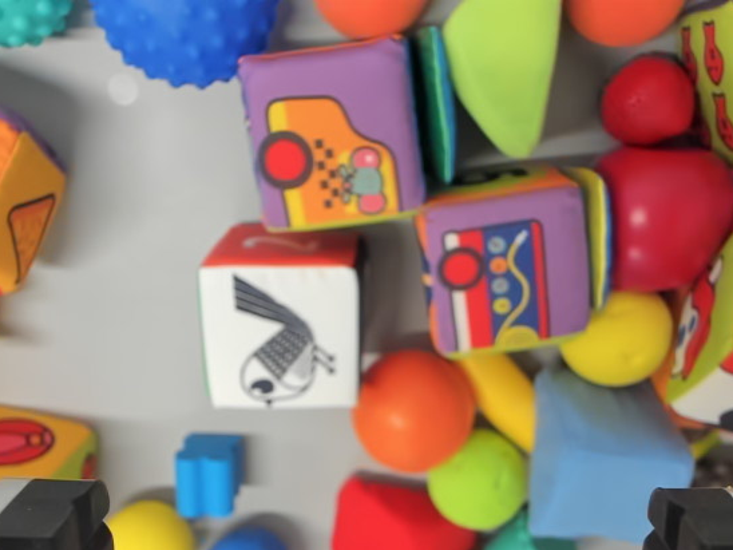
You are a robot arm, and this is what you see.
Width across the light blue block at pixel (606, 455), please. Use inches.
3.3 inches

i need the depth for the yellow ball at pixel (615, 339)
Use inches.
14.4 inches

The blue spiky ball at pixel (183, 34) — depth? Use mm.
302 millimetres

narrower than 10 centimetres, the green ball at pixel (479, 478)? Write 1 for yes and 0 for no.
1

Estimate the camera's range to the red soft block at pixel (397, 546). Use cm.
41.8 centimetres

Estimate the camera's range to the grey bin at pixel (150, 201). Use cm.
39.7 centimetres

